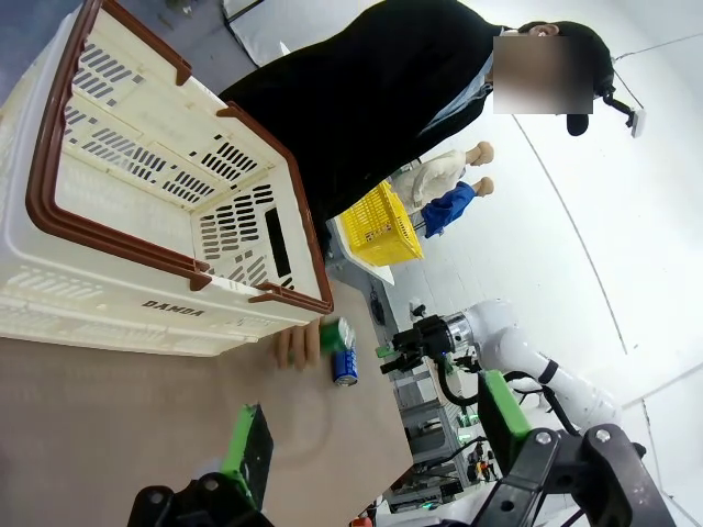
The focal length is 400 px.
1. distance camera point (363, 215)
around 1.462 m
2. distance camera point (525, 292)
around 4.128 m
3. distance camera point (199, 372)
around 0.512 m
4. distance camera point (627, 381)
around 3.404 m
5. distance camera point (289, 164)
around 0.560 m
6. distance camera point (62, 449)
around 0.277 m
